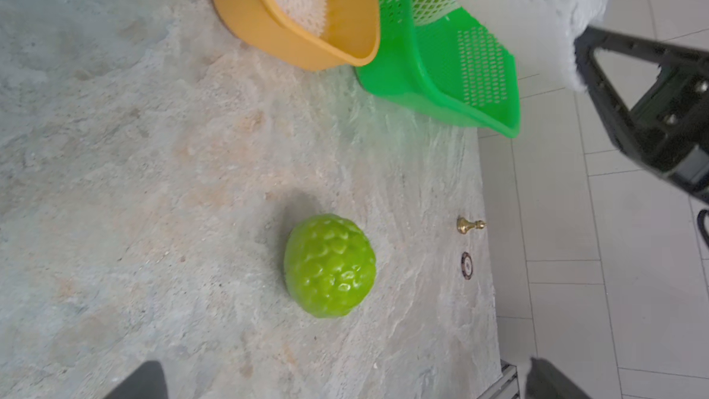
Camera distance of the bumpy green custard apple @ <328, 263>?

28.9 cm

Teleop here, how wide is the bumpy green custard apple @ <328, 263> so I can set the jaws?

6.8 cm

